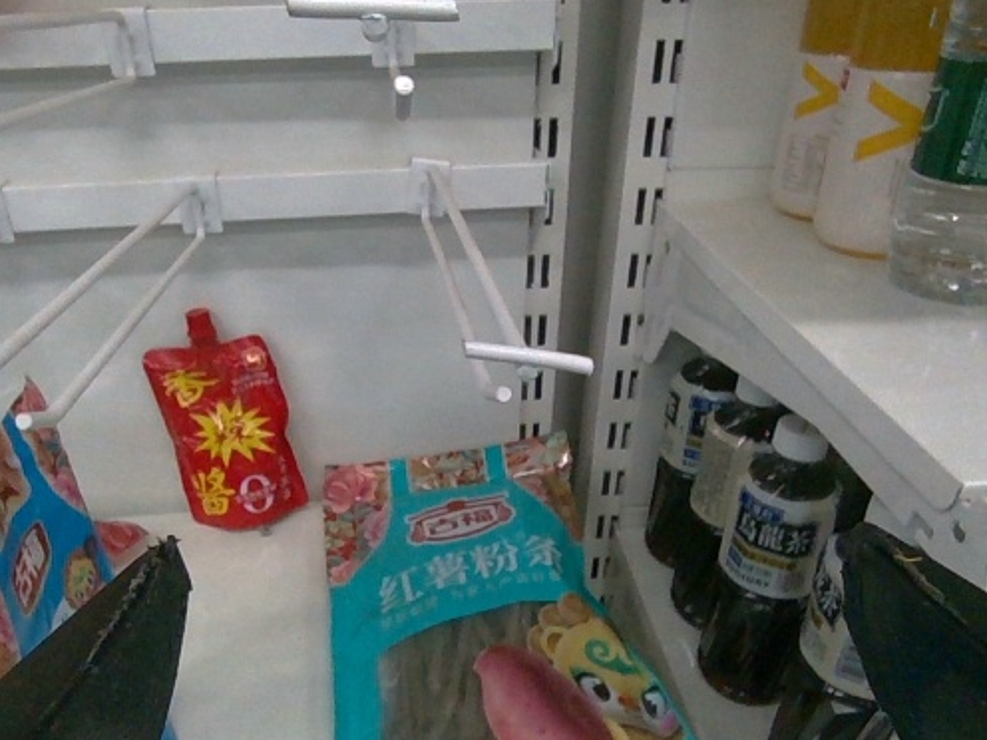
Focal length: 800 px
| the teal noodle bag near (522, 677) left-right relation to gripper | Right |
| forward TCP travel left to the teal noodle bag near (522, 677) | 226 millimeters |
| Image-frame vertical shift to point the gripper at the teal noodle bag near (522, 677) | Down |
